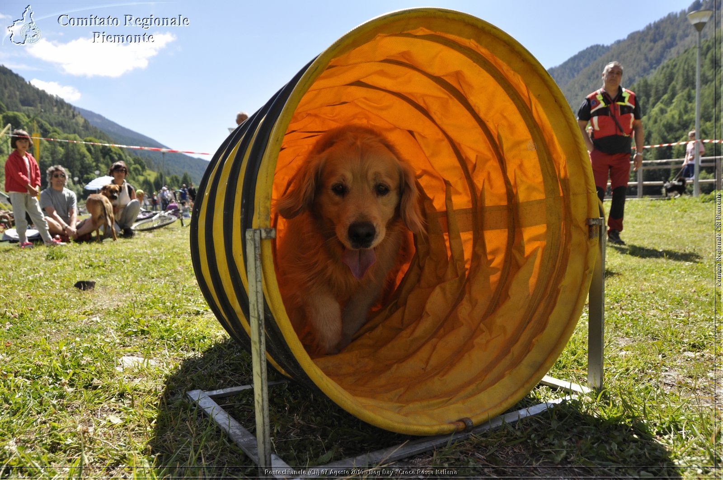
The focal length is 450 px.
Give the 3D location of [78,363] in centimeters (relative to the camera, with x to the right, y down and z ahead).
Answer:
(-181, 79, 288)

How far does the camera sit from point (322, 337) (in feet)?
9.84

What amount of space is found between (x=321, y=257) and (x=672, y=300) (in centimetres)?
348

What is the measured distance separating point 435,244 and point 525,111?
1.33 m

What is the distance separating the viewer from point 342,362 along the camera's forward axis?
9.61ft

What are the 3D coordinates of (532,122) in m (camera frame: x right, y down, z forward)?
(1.07, -0.74, 2.82)

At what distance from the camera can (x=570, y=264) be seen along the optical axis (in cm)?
256

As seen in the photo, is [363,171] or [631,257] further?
[631,257]

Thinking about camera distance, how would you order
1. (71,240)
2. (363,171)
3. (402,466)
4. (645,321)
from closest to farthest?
1. (402,466)
2. (363,171)
3. (645,321)
4. (71,240)

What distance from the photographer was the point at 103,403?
245 centimetres

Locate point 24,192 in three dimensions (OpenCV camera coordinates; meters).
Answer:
(-6.59, -0.94, 8.78)

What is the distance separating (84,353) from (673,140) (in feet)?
236

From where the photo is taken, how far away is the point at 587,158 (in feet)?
8.26

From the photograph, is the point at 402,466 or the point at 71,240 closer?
the point at 402,466

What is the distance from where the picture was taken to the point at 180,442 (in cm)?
209

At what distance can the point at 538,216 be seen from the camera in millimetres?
2920

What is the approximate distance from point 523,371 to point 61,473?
7.17ft

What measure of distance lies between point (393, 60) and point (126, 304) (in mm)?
3404

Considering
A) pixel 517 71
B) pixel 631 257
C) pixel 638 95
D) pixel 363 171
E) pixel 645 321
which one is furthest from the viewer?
pixel 638 95

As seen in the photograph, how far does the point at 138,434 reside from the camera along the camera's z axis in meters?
2.18

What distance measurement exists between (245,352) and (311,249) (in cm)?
89

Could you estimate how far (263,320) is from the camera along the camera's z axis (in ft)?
5.97

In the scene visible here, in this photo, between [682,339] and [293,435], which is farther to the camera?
[682,339]
